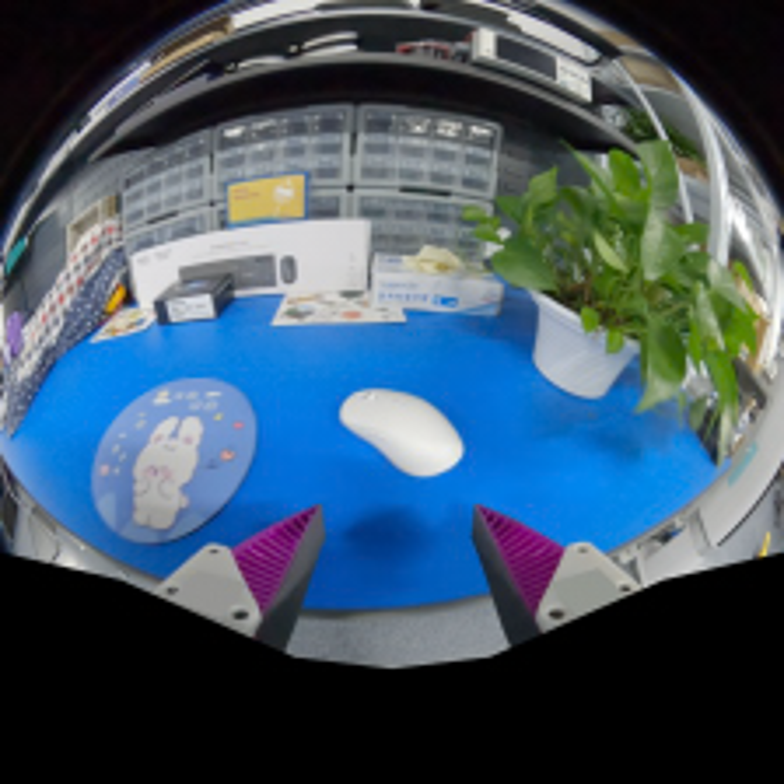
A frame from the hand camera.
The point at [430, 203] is 17.4 centimetres above the work surface.
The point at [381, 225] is 12.2 centimetres above the work surface.
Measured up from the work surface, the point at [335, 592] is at 0.0 centimetres.
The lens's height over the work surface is 21.2 centimetres.
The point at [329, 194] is 18.6 centimetres above the work surface.
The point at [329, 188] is 19.8 centimetres above the work surface.
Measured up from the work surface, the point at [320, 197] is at 18.0 centimetres.
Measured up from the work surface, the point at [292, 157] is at 27.0 centimetres.
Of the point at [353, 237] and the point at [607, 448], the point at [353, 237] is higher.
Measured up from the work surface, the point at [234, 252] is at 9.5 centimetres.
